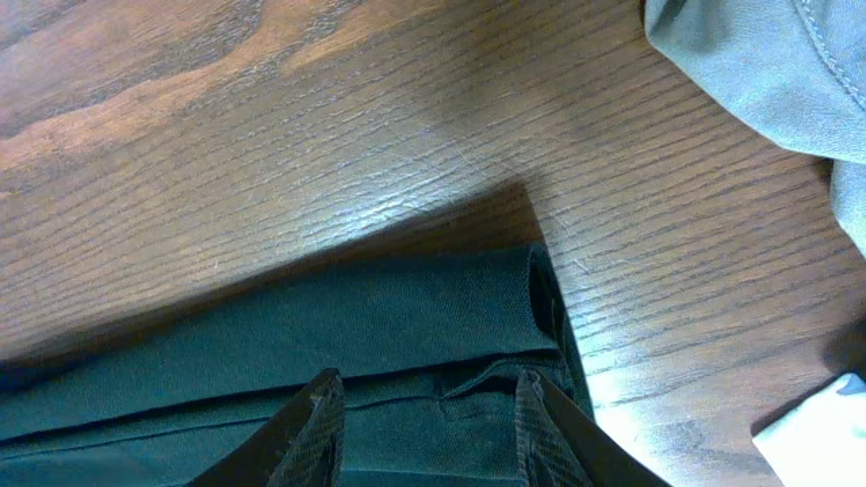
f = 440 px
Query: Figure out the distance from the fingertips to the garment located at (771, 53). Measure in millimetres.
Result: 120 millimetres.
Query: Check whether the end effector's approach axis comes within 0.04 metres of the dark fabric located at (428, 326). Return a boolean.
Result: True
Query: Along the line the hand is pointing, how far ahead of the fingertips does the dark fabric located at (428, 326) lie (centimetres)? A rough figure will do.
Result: Something like 6 centimetres.
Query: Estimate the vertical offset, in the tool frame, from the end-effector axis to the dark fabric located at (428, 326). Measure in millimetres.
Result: Move the gripper 23 millimetres down.
